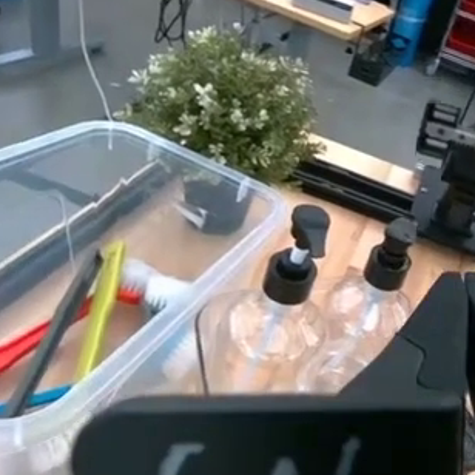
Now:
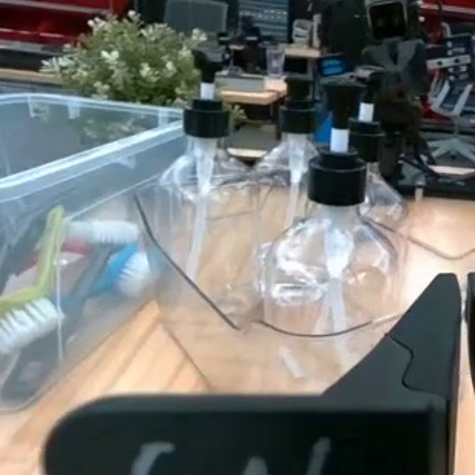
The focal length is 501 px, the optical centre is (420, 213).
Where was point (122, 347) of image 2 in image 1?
hidden
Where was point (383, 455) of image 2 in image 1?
on the gripper
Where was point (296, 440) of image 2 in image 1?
on the gripper
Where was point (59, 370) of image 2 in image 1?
out of view
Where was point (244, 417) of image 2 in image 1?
on the gripper
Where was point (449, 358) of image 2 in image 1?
on the gripper
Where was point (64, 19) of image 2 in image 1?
out of view
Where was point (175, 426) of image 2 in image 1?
on the gripper
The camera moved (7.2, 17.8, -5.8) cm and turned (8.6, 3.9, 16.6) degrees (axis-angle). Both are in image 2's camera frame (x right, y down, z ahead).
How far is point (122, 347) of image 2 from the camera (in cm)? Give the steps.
Match in image 1: hidden, so can't triangulate
Depth ≈ 36.8 cm
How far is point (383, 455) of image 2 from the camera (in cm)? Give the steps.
Match in image 1: it moves with the camera, so can't triangulate
Depth ≈ 3.5 cm
